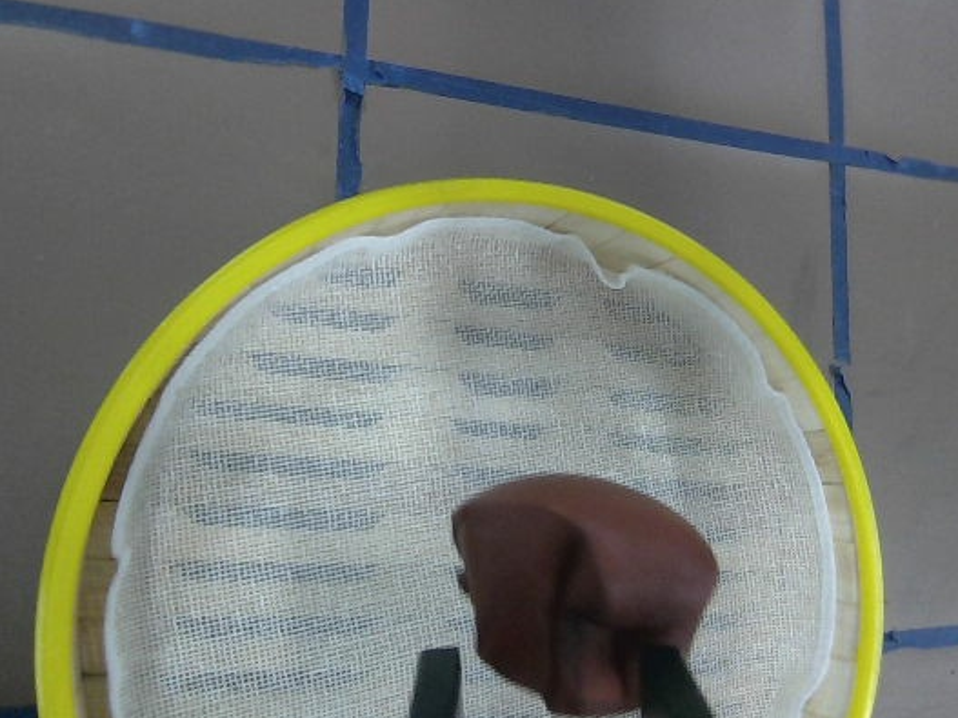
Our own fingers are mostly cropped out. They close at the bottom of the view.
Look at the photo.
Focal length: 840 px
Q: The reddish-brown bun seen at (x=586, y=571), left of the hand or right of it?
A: right
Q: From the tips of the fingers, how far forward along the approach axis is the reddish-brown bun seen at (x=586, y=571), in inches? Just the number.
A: 1.5
